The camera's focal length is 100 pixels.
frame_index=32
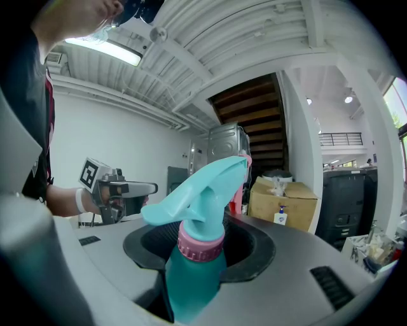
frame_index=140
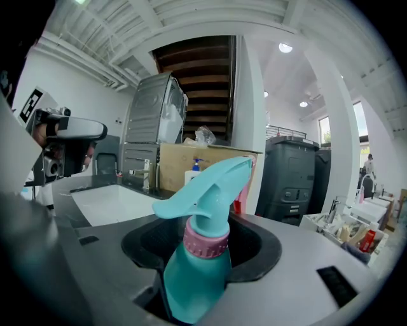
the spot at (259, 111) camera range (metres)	0.59
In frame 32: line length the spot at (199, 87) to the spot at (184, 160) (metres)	2.00
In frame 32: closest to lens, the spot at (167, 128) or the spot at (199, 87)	spot at (199, 87)
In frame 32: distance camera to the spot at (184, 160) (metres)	2.87
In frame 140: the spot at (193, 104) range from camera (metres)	1.81
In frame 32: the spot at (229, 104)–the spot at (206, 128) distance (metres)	0.95
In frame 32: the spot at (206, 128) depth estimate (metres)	2.53
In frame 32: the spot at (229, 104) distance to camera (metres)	1.71
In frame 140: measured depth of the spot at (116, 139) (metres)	1.70
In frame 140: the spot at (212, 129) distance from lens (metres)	2.16
